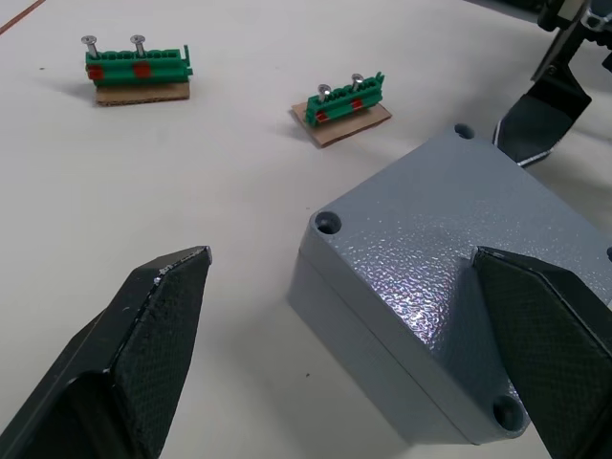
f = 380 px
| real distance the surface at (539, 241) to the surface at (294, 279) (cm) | 8.1 |
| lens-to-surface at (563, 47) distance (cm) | 17.8 |
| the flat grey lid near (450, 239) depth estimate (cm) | 11.0 |
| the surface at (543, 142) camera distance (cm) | 17.6 |
